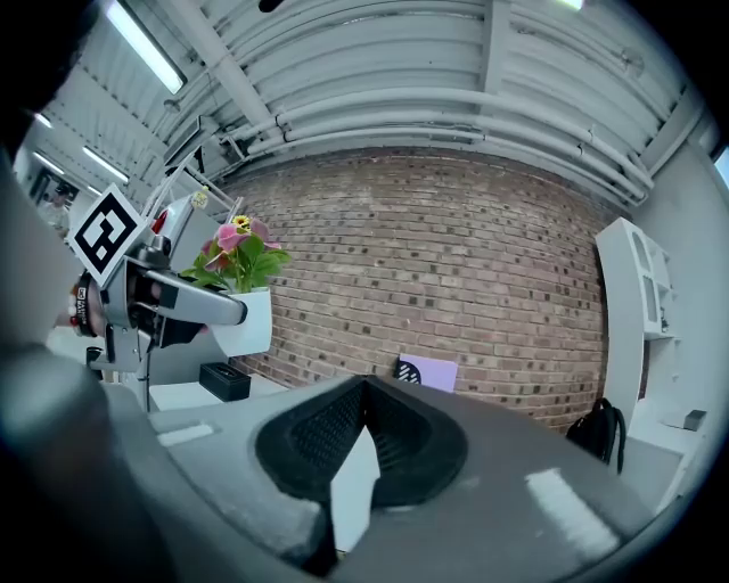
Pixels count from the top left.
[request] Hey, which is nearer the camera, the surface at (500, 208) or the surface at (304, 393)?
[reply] surface at (304, 393)
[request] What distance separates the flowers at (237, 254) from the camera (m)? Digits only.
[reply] 0.169
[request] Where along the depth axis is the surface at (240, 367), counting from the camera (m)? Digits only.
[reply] 0.900
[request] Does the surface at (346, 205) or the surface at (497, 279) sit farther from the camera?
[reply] surface at (346, 205)
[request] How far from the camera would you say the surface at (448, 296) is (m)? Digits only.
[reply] 0.777
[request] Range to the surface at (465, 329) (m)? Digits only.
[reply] 0.720
